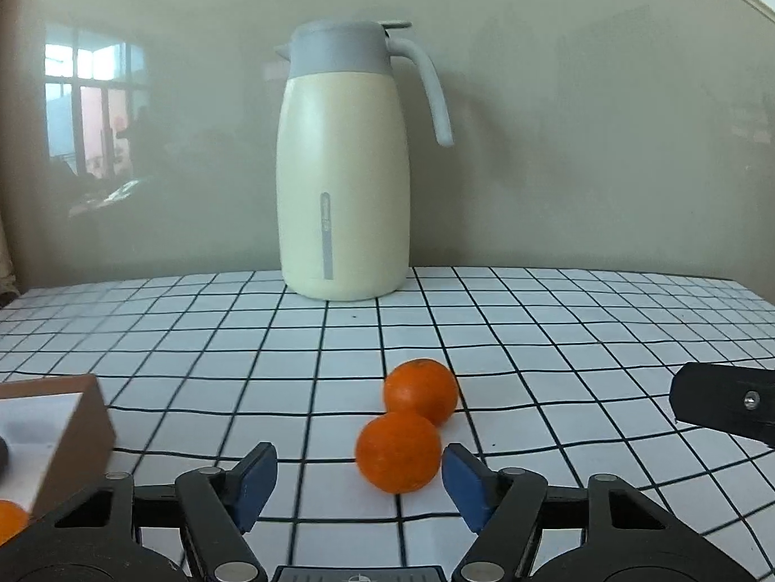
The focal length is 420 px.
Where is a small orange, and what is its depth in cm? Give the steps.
Pixel: (399, 447)
Edges: (392, 412), (404, 492)
Size in the image = √((404 - 392)² + (492 - 412)²) = 81 px
Physical size ≈ 3.7 cm
Depth = focal length × physical size / size in the image = 420 × 3.7 / 81 = 19.2 cm
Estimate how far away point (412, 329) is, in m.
0.350
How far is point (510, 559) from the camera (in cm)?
6.4
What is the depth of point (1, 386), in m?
0.188
